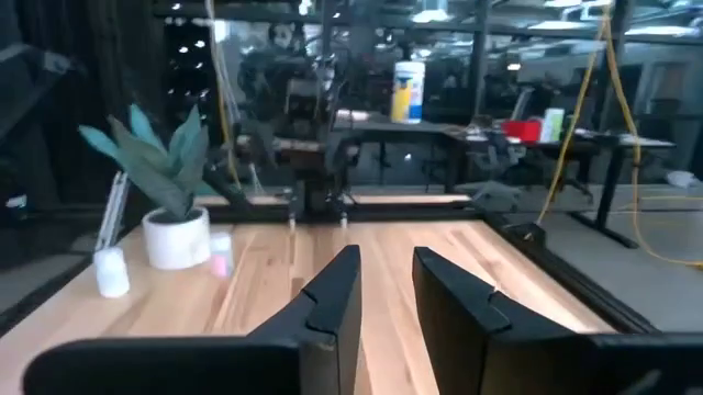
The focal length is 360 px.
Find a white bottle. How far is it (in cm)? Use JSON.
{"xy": [108, 258], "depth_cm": 45.8}
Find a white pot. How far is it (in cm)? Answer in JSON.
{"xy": [177, 240], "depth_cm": 53.4}
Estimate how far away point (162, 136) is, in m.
0.61
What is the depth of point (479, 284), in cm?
7.7
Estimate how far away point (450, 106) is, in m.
3.57
